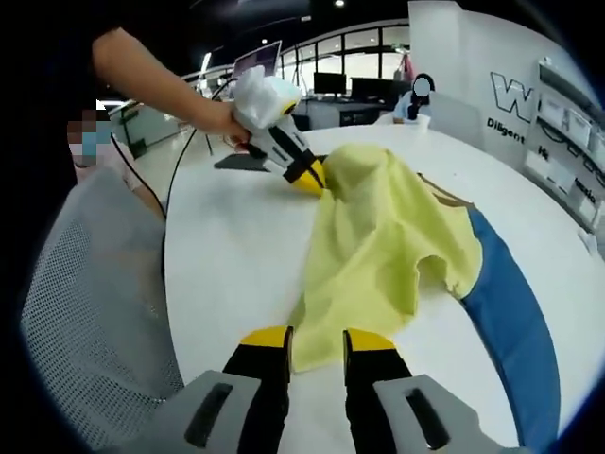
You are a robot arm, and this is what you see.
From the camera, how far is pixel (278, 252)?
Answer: 213 millimetres
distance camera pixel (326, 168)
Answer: 291 millimetres
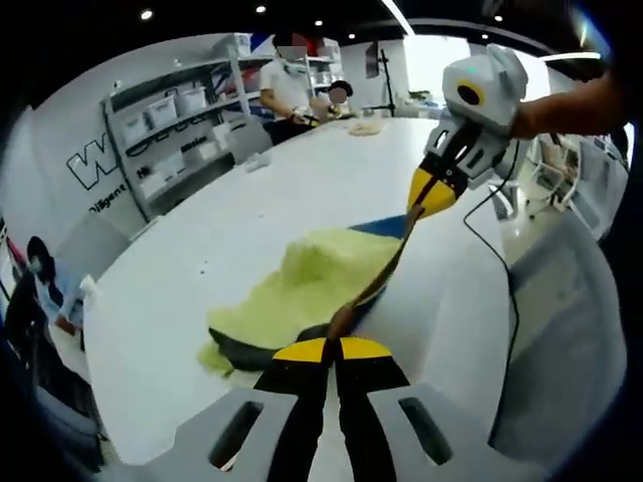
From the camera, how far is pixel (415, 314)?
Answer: 275 millimetres
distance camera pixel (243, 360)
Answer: 245 millimetres
